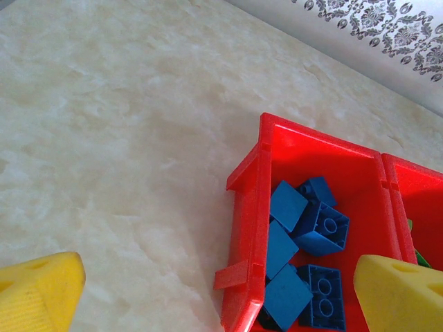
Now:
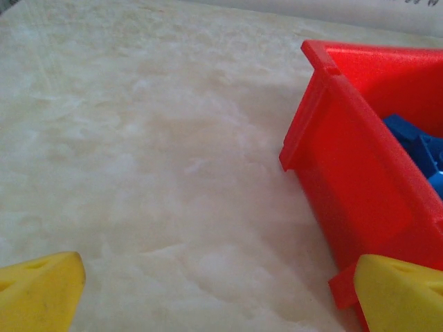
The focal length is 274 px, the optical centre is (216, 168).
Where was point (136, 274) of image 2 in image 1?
[104, 226]
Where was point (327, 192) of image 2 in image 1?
[240, 218]
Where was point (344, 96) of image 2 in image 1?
[262, 170]
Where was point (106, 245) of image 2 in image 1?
[91, 201]
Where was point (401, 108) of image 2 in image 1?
[329, 175]
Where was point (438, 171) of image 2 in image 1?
[313, 231]
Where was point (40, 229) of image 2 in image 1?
[52, 176]
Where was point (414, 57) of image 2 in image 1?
[341, 148]
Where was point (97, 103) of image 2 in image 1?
[116, 87]
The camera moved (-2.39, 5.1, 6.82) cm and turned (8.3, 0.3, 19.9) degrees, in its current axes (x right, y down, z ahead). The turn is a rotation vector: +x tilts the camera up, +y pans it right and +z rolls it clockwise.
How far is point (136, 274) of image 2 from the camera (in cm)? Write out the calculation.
Match in image 1: (104, 226)
Lens distortion: small
Without the rotation = (104, 226) rotated by (-8.3, -0.3, -19.9) degrees = (131, 306)
Shift in y = 306 - 274 = 32 px
Pixels from centre = 306 - 168 = 138 px
Depth = (focal length * move down - pixels from centre * move ahead) / shift = (274 * 5.1 - 138 * 6.82) / 32 = (1397.4 - 941.16) / 32 = 456.24 / 32 = 14.3 cm
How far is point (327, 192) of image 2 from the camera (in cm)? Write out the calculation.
Match in image 1: (240, 218)
Lens distortion: small
Without the rotation = (240, 218) rotated by (-8.3, -0.3, -19.9) degrees = (263, 248)
Shift in x = 263 - 327 = -64 px
Pixels from centre = 263 - 216 = 47 px
Depth = (focal length * move right - pixels from centre * move ahead) / shift = (274 * (-2.39) - 47 * 6.82) / (-64) = (-654.86 - 320.54) / (-64) = -975.4 / (-64) = 15.2 cm
